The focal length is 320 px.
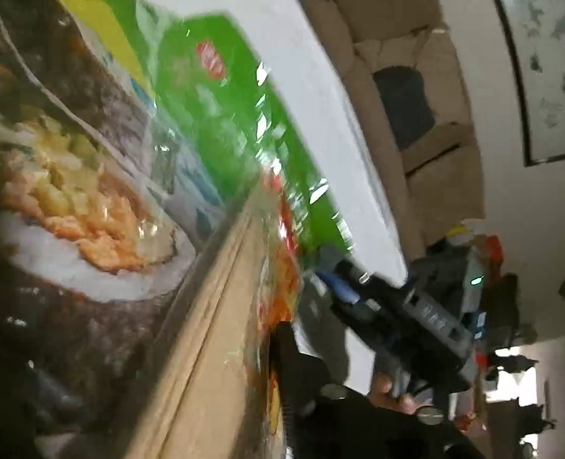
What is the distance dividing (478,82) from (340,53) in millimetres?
1129

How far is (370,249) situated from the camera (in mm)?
501

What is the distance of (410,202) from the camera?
158.1cm

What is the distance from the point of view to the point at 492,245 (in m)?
2.087

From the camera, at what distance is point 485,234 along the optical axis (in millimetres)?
2128

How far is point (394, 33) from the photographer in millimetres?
1183

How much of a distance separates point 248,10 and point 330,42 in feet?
2.229

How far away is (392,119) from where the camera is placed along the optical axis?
1.299 metres

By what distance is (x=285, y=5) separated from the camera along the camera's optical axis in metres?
0.391

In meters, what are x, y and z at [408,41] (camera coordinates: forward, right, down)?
(1.182, 0.587, -0.836)

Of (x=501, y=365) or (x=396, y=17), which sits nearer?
(x=396, y=17)

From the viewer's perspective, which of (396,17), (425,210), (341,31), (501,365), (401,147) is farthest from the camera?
(501,365)

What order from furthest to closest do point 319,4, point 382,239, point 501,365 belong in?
point 501,365, point 319,4, point 382,239

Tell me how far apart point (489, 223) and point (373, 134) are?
164.8cm

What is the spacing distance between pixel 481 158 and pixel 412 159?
1.578 ft

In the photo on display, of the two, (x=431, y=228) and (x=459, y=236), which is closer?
(x=431, y=228)

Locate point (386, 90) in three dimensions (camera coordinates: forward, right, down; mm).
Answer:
(1238, 459, -595)

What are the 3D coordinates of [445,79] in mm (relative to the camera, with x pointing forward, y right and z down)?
(1263, 786, -707)

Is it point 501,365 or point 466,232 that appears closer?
point 466,232

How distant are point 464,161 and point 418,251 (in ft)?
1.887

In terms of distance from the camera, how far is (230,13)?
0.845 ft

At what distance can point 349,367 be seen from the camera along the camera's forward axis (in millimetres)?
338

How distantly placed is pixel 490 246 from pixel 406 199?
124.4 centimetres
